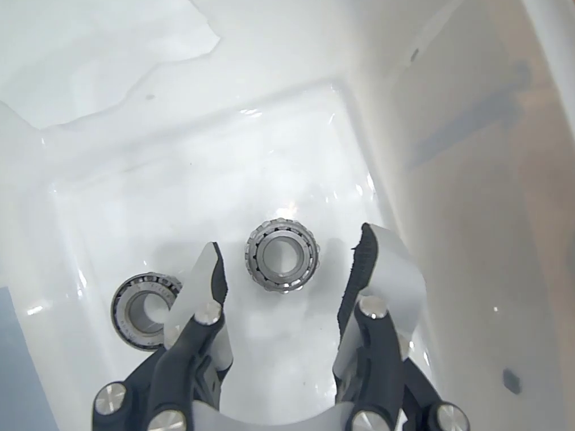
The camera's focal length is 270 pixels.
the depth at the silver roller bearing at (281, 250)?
Close to 142 millimeters.
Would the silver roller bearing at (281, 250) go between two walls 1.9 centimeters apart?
No
